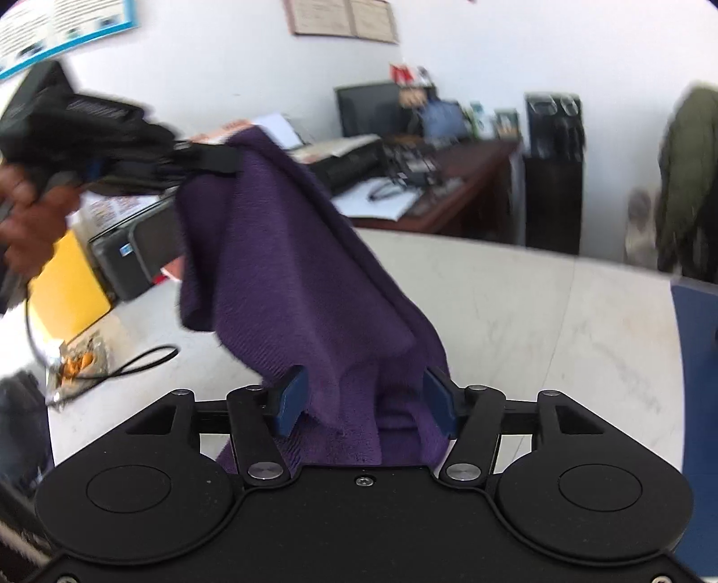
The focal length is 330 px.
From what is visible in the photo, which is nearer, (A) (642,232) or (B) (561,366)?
(B) (561,366)

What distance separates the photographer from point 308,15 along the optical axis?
1.122 m

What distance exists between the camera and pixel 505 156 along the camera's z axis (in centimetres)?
126.6

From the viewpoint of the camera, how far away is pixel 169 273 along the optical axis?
64.0 cm

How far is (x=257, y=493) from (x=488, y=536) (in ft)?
0.132

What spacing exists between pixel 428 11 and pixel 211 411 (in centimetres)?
220.0

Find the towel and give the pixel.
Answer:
(292,269)

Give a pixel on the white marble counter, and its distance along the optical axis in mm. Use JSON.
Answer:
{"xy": [516, 314], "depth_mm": 374}

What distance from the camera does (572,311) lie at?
0.353m

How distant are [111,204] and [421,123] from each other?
1587 mm

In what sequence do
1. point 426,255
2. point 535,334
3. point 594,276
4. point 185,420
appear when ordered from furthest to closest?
1. point 426,255
2. point 594,276
3. point 535,334
4. point 185,420

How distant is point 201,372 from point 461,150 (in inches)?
51.41

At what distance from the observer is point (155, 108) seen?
80.2 cm

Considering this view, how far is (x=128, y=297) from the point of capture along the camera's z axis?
645 millimetres

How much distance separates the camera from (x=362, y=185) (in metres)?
1.016

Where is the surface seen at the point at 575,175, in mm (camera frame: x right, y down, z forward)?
(996, -555, 1289)

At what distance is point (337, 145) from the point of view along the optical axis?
1012 mm

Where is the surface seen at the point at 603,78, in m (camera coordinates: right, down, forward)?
(1.207, -1.082, 1.101)

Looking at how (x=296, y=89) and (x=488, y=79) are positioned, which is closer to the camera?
(x=296, y=89)
